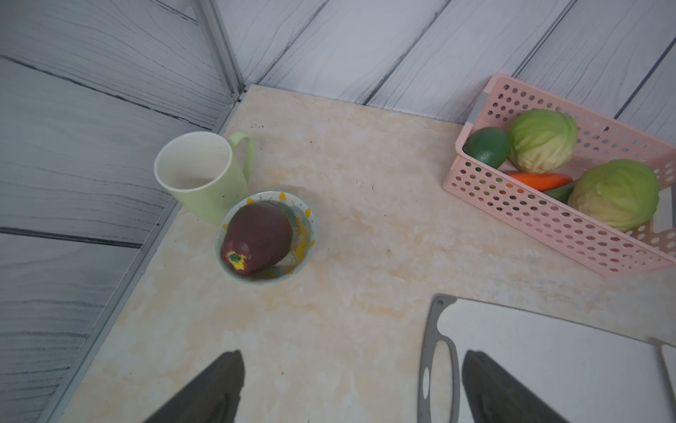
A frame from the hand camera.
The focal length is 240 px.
Prompt: Which one is deeper in the image, the small patterned bowl or the dark red fruit?
1: the dark red fruit
2: the small patterned bowl
Response: 2

Prompt: Edge to edge, how wide is the dark red fruit?
1: 134 mm
2: 75 mm
Response: 2

